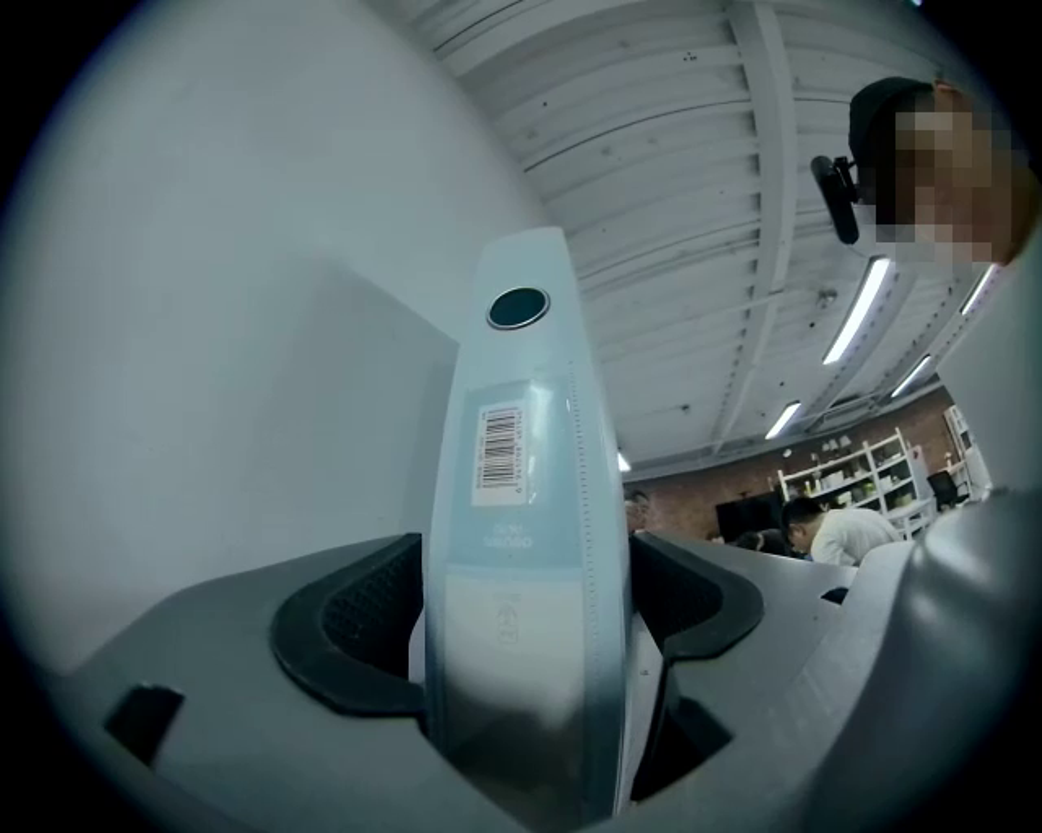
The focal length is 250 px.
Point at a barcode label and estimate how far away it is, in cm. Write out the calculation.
Location: (500, 454)
Edge pixels: (477, 453), (523, 453)
Apparent size = 523 - 477 = 46 px
True size ~ 1.5 cm
Depth = focal length * true size / apparent size = 250 * 1.5 / 46 = 8.2 cm
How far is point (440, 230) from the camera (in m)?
0.221
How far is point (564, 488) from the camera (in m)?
0.081
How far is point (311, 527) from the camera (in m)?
0.084
